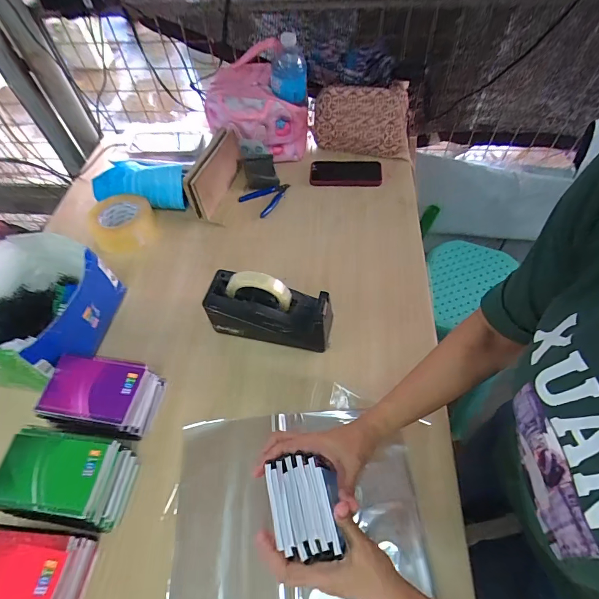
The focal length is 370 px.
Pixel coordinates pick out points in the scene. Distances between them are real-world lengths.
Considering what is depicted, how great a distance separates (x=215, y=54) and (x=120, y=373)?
2.838 ft

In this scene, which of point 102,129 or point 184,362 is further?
point 102,129

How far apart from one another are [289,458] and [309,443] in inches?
1.47

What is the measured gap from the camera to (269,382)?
626mm

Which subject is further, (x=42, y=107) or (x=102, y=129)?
(x=102, y=129)

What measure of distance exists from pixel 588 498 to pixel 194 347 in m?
0.60

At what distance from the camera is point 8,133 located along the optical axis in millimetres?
1127

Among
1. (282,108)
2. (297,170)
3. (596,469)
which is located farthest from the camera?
(297,170)

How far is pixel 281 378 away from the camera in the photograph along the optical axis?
2.061 feet

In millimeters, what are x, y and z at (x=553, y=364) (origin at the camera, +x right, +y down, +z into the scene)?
(189, 49, 273)

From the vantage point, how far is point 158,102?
42.55 inches

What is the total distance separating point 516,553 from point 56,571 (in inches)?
28.41

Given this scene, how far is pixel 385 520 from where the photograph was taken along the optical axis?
0.51 m

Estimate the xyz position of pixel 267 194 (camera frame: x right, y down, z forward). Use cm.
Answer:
(-8.2, -26.5, 92.9)

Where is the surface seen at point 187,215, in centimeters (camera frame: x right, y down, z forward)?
(-26.7, -20.1, 87.4)

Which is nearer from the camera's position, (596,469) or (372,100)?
(596,469)

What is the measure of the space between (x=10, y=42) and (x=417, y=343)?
1154mm

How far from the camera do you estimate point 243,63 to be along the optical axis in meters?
0.90

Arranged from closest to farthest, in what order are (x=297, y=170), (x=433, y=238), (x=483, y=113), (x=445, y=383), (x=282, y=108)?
(x=445, y=383) → (x=282, y=108) → (x=297, y=170) → (x=483, y=113) → (x=433, y=238)

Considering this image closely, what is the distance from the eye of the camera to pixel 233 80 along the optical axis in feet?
2.97

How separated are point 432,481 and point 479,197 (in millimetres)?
998

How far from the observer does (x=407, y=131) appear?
0.97 m

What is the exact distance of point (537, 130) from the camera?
3.634 ft
